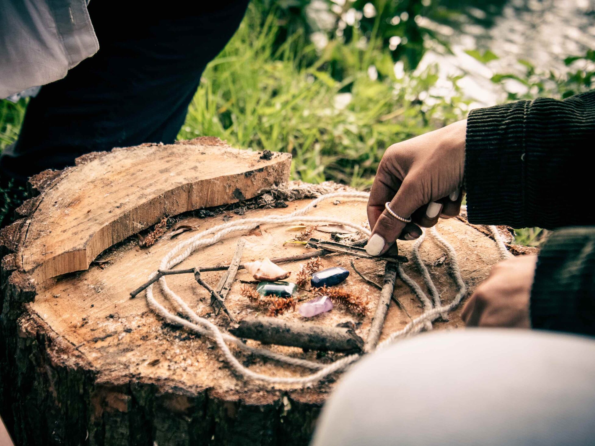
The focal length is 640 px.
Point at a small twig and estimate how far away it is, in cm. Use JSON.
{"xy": [224, 267], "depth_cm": 64.7}
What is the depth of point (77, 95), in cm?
88.1
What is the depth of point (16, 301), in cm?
58.8
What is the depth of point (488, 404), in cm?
35.7
